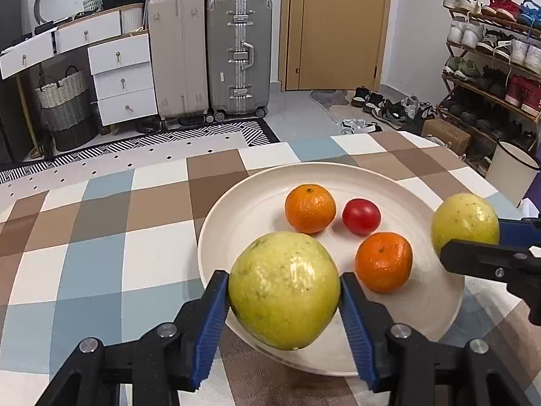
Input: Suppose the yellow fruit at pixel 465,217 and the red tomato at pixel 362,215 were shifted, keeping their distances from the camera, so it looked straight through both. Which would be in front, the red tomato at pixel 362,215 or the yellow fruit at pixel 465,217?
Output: the yellow fruit
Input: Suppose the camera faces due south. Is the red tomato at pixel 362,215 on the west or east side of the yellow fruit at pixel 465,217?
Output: east
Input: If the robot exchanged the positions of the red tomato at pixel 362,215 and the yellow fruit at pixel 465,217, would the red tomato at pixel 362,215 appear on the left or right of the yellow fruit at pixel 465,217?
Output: right
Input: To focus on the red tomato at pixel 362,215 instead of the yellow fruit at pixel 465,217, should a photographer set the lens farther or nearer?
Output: farther
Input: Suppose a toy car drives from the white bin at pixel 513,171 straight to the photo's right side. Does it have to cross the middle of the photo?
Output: no
